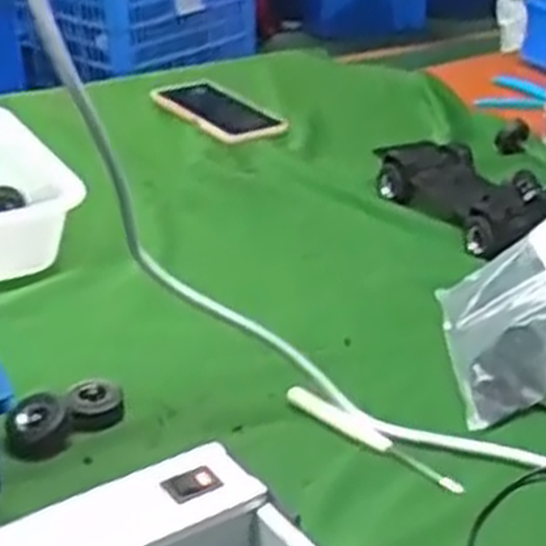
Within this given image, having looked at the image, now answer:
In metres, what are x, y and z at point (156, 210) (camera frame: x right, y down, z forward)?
(-0.102, -0.054, 0.925)

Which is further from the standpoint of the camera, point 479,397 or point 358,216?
point 358,216

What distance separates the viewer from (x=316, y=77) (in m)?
1.222

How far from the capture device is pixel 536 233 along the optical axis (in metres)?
0.713

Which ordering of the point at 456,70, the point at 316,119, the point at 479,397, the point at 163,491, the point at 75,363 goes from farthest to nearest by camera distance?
the point at 456,70
the point at 316,119
the point at 75,363
the point at 479,397
the point at 163,491

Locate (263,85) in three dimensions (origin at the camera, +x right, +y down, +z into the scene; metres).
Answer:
(-0.010, -0.215, 1.219)

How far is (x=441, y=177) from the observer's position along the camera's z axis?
93.0 centimetres

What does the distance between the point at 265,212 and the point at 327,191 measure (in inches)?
2.99

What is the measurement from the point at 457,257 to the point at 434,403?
200 mm

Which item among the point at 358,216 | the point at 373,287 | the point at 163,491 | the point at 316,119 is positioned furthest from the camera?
the point at 316,119

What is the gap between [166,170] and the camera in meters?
0.992

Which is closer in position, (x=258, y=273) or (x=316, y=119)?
(x=258, y=273)

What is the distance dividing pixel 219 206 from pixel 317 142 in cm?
21.0

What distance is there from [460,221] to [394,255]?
0.068 m

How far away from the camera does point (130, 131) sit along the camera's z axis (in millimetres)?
1069

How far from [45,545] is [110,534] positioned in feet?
0.071

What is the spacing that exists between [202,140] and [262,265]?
25.5 cm

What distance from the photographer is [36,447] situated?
62.2cm

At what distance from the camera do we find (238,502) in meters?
0.365

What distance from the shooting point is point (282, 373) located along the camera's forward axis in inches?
26.92

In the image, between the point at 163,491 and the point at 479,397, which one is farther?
the point at 479,397

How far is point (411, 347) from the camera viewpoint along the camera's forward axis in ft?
2.397

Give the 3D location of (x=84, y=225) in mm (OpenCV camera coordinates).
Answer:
(-149, -37, 842)
